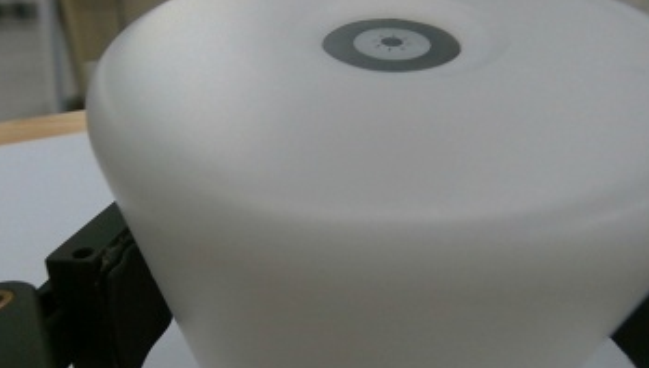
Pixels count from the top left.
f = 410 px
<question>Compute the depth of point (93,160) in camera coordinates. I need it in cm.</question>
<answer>31.0 cm.</answer>
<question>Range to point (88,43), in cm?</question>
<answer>138.1 cm.</answer>
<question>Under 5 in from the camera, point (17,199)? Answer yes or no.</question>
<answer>No.</answer>
